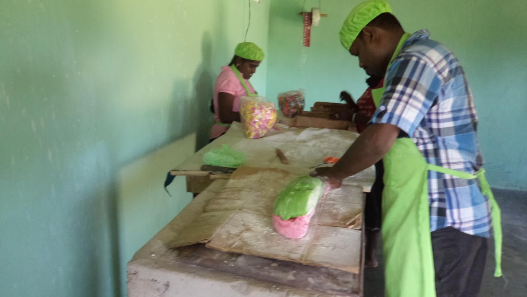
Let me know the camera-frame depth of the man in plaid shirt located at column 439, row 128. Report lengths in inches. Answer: 62.0 inches.
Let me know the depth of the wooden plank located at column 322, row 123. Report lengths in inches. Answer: 110.0 inches.
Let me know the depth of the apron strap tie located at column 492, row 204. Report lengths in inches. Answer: 69.3 inches.
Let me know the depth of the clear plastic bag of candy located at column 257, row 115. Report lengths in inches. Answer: 94.7 inches.
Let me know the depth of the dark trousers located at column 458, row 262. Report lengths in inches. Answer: 66.2 inches.
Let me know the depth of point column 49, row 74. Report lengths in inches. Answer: 63.4 inches.
